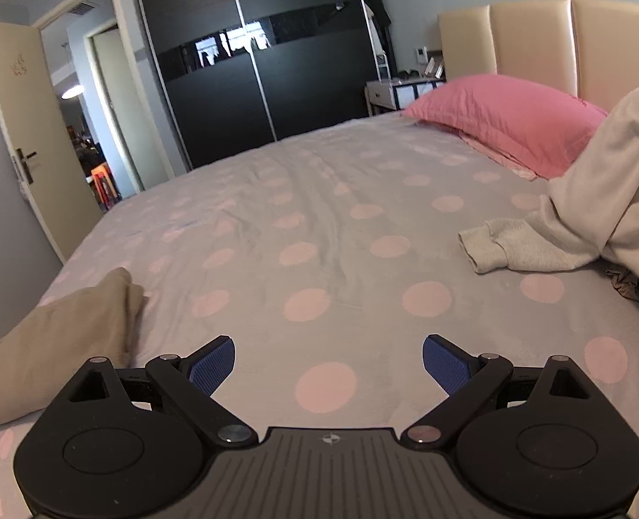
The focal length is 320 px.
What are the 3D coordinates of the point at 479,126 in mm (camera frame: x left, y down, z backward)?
(-508, -427, -885)

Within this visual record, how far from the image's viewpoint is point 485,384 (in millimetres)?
76

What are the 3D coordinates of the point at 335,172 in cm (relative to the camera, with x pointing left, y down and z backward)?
(-4.5, -25.9, -94.4)

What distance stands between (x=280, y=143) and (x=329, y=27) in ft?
4.60

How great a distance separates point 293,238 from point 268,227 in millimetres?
97

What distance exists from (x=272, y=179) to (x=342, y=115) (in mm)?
1673

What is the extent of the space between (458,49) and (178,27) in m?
1.97

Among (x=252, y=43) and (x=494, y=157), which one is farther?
(x=252, y=43)

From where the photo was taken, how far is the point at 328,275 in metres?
0.54

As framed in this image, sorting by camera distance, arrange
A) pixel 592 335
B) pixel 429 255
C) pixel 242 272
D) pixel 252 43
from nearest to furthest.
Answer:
pixel 592 335
pixel 429 255
pixel 242 272
pixel 252 43

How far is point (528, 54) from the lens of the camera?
90.9 cm

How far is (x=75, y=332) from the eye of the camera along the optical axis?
43.9 centimetres

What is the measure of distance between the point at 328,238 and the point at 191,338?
12.66 inches

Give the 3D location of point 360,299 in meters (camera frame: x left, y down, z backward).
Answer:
(-0.060, 0.059, -0.472)

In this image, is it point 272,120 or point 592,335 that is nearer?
point 592,335

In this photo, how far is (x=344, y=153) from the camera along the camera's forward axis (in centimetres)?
109.7

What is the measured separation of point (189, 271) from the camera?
0.66 m

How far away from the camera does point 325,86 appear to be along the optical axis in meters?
2.28

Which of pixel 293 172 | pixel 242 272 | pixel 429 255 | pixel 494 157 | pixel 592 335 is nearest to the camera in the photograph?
pixel 592 335

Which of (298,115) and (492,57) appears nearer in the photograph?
(492,57)

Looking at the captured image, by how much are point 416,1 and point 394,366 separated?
232.3 centimetres

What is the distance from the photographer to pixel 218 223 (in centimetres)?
82.9

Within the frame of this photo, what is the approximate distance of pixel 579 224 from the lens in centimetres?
38.3
